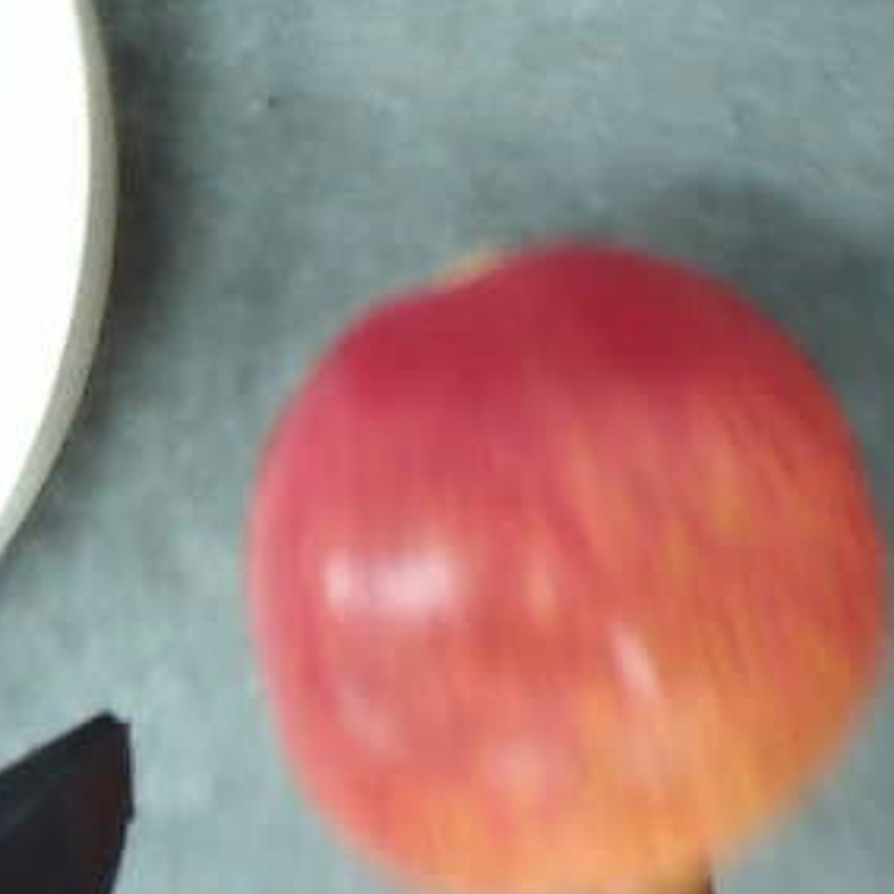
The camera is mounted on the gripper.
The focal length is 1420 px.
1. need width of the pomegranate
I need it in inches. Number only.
2.9
